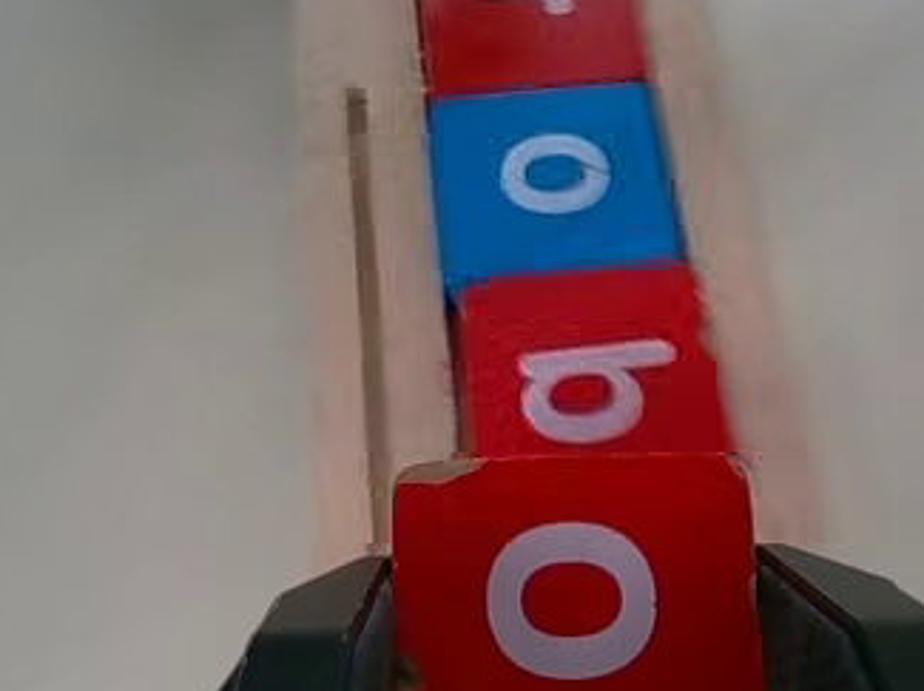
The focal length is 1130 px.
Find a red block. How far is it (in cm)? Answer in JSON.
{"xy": [575, 590], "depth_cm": 9.4}
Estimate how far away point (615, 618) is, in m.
0.093
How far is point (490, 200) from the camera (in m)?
0.145
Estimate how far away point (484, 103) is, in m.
0.152
